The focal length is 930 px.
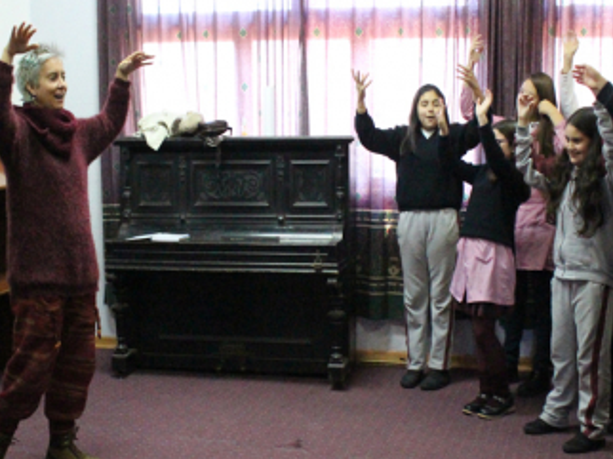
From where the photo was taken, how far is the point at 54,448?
3.52m

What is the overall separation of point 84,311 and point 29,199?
465 millimetres

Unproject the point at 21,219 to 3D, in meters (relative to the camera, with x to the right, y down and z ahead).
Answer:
(-1.01, -0.03, 3.29)

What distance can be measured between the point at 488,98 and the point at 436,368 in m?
1.47

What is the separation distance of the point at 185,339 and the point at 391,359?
1175mm

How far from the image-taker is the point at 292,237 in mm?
4846

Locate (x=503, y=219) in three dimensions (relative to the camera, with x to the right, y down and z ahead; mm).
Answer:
(913, -43, 4332)

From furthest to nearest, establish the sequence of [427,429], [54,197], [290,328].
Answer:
1. [290,328]
2. [427,429]
3. [54,197]

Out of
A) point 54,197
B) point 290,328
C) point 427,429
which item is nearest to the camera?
point 54,197

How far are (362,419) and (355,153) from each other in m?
1.60

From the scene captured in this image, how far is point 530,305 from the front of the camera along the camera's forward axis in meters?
4.83

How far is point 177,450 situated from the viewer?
3781 millimetres

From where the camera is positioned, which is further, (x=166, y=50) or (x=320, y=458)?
(x=166, y=50)

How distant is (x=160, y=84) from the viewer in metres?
5.35

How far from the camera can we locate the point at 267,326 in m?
4.97

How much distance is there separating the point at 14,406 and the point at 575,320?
7.28ft

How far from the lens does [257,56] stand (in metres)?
5.24

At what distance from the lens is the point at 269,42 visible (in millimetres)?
5225

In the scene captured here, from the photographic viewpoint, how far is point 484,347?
4.26 meters

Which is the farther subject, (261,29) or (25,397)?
(261,29)

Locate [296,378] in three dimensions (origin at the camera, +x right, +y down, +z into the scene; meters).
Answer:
(-0.06, 0.79, 4.92)

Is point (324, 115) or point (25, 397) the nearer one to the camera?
point (25, 397)

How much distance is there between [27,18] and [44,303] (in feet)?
9.41
